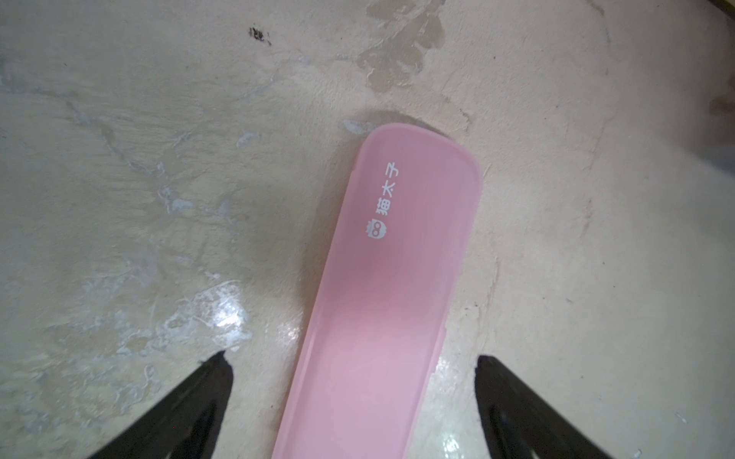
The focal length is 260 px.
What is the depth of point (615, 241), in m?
0.185
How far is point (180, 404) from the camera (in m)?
0.068
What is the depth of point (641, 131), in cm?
18.4
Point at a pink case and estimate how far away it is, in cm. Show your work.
Location: (376, 330)
Opposite edges: (320, 285), (444, 320)
Size in the image = √((444 − 320)² + (320 − 285)²) = 129 px
True size ≈ 7.2 cm
Depth = focal length × true size / size in the image = 260 × 7.2 / 129 = 14.5 cm
